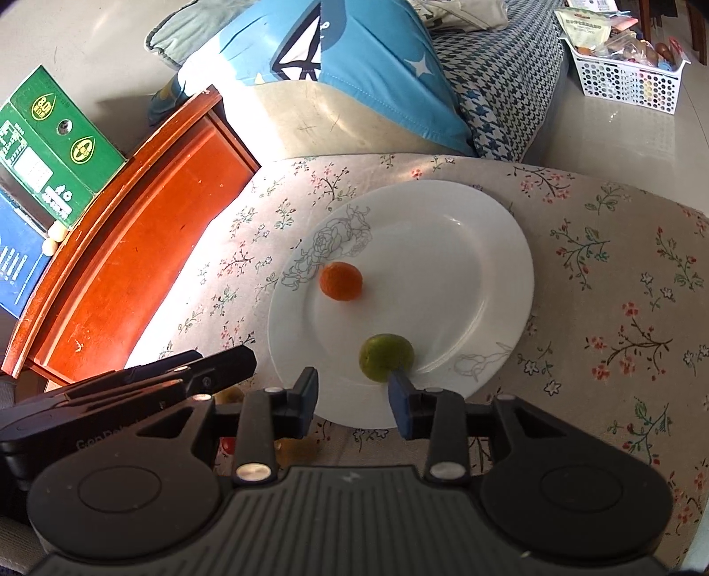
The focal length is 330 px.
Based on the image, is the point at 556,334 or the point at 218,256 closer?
the point at 556,334

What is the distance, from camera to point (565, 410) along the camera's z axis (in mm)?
148

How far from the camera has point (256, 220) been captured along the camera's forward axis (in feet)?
1.31

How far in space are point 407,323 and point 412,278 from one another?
3.6cm

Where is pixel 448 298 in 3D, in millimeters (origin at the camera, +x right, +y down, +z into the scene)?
(66, 0, 215)

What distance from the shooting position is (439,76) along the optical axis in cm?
25.2

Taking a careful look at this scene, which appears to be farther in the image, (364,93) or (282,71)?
(282,71)

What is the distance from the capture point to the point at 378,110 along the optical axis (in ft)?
0.91

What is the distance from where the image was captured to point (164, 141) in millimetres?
350

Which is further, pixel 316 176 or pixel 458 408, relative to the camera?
pixel 316 176

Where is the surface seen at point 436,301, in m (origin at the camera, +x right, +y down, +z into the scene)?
(0.059, 0.003, 0.219)

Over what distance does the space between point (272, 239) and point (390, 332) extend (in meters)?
0.20

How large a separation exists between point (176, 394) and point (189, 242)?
1.258 feet

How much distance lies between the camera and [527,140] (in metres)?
0.48

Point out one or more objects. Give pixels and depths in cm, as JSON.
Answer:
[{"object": "plate", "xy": [443, 274], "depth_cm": 22.7}]

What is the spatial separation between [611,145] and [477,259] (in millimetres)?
832

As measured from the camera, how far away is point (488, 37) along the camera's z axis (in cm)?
38.4

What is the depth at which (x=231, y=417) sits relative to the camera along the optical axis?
0.279ft
